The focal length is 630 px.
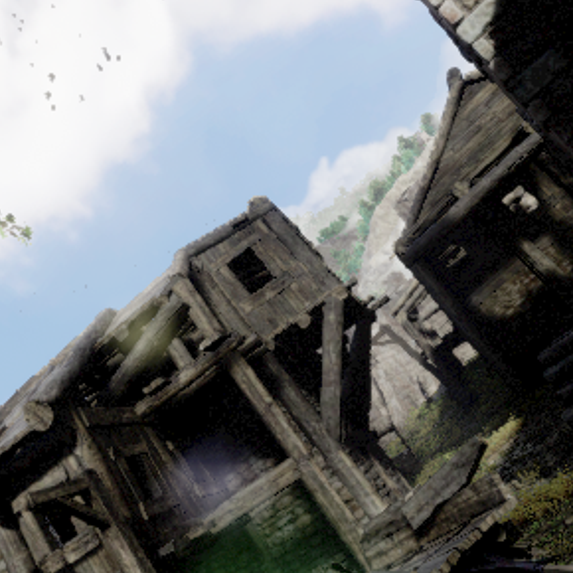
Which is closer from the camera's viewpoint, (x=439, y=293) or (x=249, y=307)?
(x=249, y=307)

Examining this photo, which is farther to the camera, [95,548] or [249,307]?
[249,307]

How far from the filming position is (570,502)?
323 inches

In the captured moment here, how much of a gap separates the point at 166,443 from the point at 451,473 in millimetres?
7472

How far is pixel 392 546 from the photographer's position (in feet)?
26.8

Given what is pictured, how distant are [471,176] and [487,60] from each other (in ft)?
38.4

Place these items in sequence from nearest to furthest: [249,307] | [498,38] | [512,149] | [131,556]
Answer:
[131,556]
[498,38]
[249,307]
[512,149]

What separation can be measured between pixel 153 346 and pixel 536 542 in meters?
7.86

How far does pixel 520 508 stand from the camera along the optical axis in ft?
28.5

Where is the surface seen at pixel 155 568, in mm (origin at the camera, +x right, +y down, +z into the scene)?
(-2074, 4500, 9286)

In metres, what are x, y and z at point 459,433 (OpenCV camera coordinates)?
(5.67, 5.16, 22.16)

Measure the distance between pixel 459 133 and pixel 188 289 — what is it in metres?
12.8

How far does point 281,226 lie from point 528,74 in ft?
19.7

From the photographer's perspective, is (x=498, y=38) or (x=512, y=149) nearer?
(x=498, y=38)

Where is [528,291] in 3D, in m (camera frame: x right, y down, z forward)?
(7.10, 0.43, 21.09)

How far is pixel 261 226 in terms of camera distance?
15295mm

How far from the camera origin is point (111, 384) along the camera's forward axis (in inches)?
505

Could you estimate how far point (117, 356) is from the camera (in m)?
18.1

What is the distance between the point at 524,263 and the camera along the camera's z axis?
833 inches

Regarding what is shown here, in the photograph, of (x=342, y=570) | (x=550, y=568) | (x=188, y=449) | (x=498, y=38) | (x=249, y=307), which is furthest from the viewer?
(x=249, y=307)

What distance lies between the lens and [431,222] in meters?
22.3

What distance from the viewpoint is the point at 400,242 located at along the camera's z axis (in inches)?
801

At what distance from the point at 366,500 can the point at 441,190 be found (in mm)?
12187
